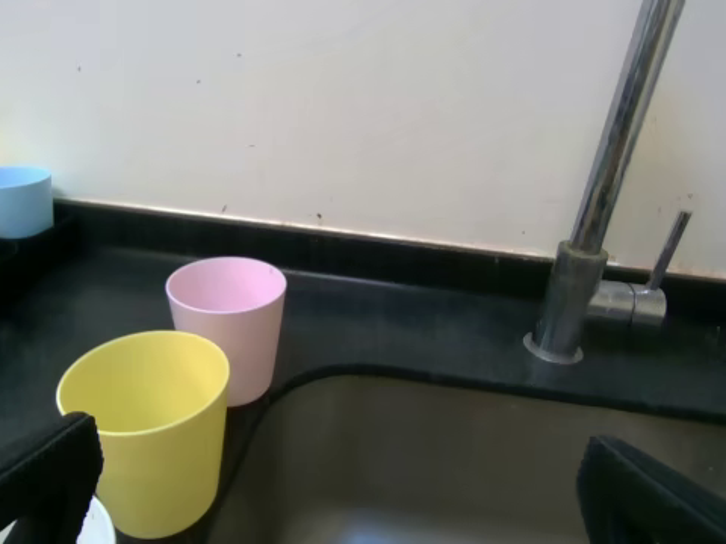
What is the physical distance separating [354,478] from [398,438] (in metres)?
0.05

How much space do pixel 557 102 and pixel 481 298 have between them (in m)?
0.19

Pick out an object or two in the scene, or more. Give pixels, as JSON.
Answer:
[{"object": "yellow cup", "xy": [145, 423]}]

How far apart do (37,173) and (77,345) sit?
0.22 meters

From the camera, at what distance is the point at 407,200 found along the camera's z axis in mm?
491

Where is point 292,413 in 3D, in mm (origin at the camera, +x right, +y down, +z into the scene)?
(-51, 103, 358)

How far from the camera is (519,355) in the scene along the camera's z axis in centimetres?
42.2

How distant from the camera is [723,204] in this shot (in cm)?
47.1

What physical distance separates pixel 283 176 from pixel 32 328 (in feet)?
0.85

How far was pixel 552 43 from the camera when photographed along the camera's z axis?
1.382 feet

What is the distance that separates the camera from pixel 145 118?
47.8cm

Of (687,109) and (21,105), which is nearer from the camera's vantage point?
(687,109)

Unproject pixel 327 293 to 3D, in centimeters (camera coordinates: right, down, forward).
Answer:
(-3.5, 2.2, 48.8)

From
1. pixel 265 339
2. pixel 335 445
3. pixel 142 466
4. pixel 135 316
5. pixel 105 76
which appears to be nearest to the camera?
pixel 142 466

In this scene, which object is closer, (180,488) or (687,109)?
(180,488)

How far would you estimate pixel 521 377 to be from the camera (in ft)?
1.30

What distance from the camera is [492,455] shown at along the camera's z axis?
0.35 m

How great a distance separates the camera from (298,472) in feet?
1.04
